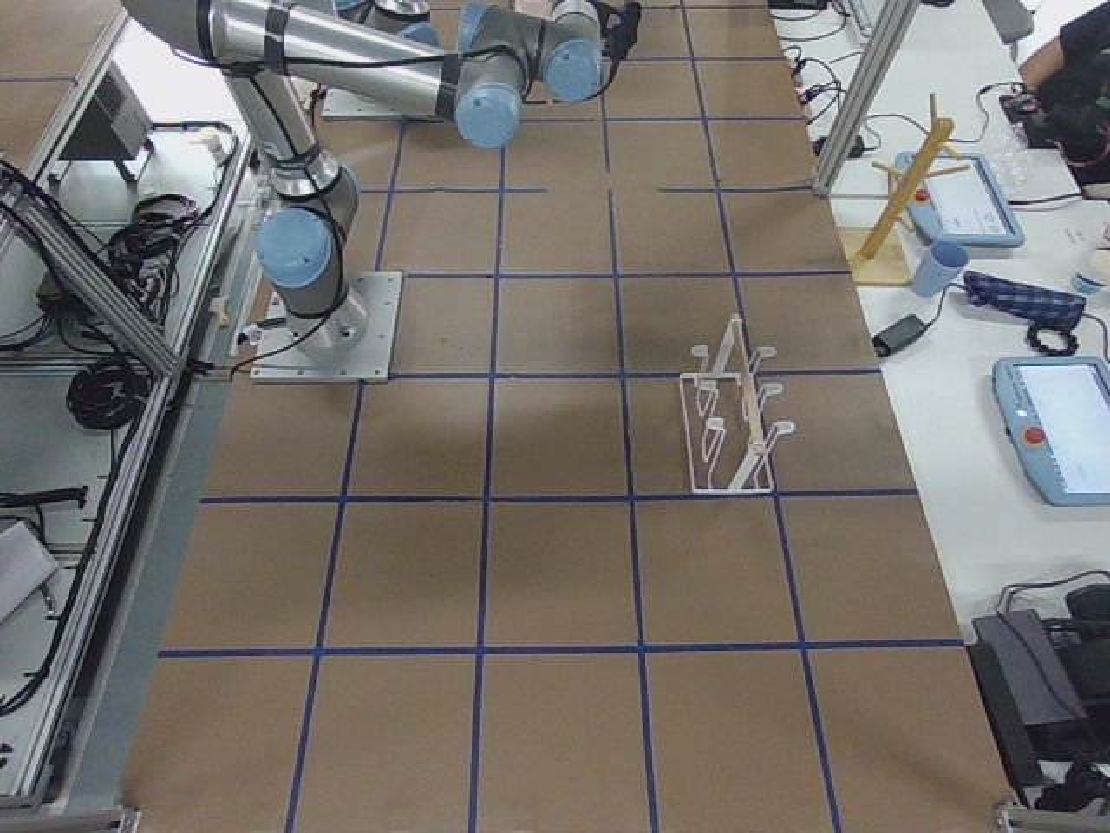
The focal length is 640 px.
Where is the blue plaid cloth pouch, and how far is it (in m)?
(1010, 299), 1.306 m
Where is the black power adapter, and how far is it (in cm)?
(913, 327), 130.0 cm
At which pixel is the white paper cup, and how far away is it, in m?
(1088, 285), 1.327 m
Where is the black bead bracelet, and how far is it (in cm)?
(1041, 337), 130.6 cm
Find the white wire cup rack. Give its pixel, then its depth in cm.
(729, 439), 110.9 cm
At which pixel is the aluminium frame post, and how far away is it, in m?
(885, 42), 1.113 m
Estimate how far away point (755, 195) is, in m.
1.406
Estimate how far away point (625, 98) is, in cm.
157.6
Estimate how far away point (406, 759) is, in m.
0.877
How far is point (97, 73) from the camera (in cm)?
164.2
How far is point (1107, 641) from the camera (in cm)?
90.6
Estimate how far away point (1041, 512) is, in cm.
112.2
